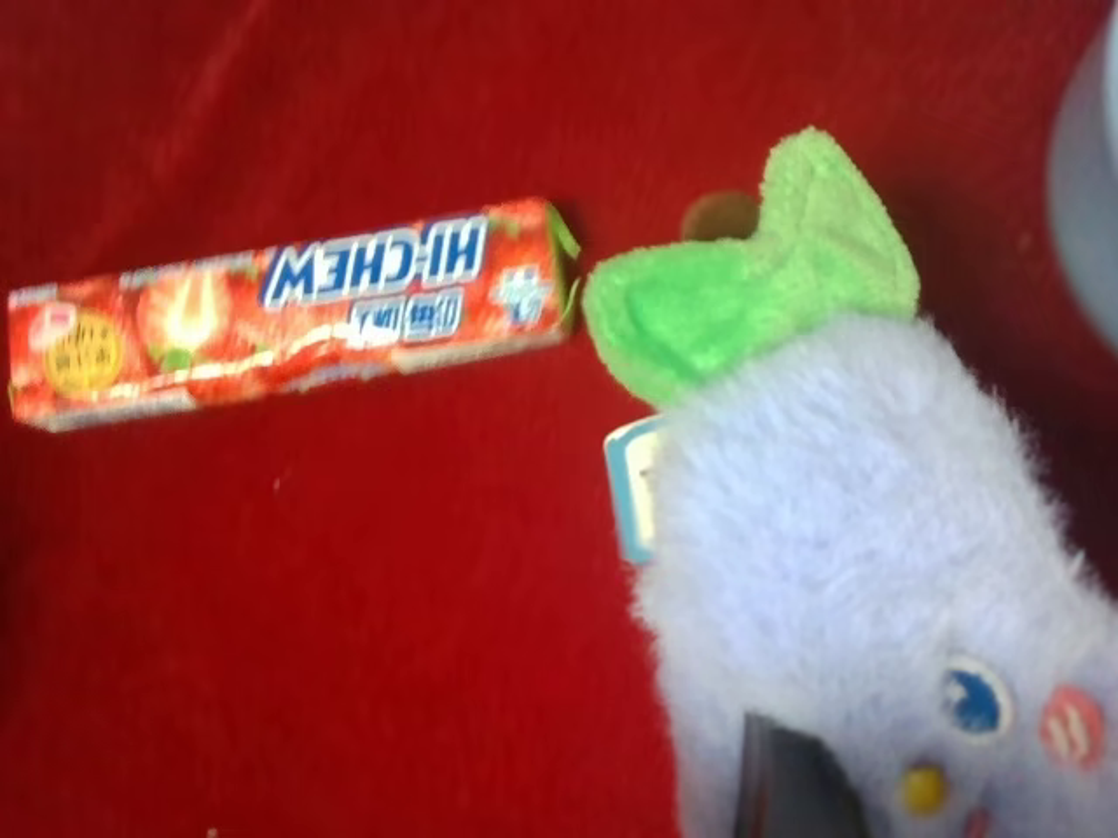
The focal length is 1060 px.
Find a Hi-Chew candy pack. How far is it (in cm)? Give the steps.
Location: (287, 311)
Opposite edges: (280, 249), (305, 390)
Span in the image = sqrt((305 - 280)^2 + (390 - 249)^2) = 143 px
Physical span: about 3.2 cm
Depth = focal length * physical span / span in the image = 1060 * 3.2 / 143 = 23.7 cm
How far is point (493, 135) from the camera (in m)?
0.26
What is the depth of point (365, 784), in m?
0.23
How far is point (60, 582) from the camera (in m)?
0.24
